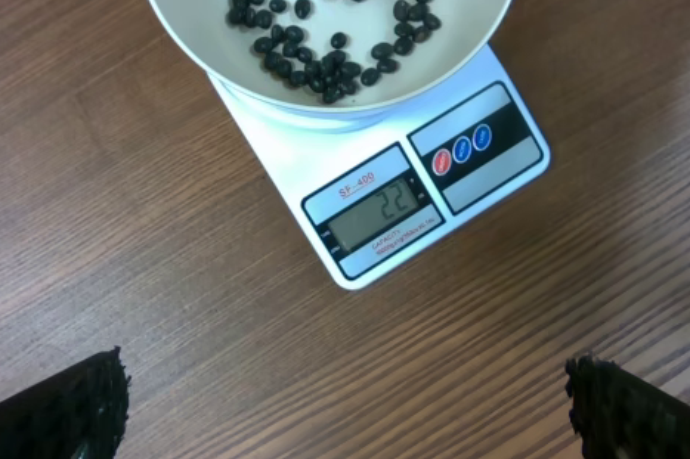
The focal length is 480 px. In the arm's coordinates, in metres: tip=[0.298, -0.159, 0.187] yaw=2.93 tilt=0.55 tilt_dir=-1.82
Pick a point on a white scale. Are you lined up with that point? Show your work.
White scale: pixel (383, 183)
Going straight down, the gripper lands at: (348, 299)
Gap right in the picture: about 0.019 m
Gap up in the picture: about 0.068 m
Picture right, in the arm's axes = (cos(yaw), sin(yaw)) = (cos(2.93), sin(2.93)) = (-0.978, 0.210)
Picture up, in the arm's axes = (-sin(yaw), cos(yaw)) = (-0.210, -0.978)
Move = gap right * picture right + gap up * picture up = 0.019 * (-0.978, 0.210) + 0.068 * (-0.210, -0.978) = (-0.033, -0.063) m
Target = tip + move = (0.298, -0.159) + (-0.033, -0.063) = (0.265, -0.222) m
Distance to move = sqrt((-0.033)^2 + (-0.063)^2) = 0.071 m
Lined up (within 0.02 m)? 0.071 >= 0.02, so no
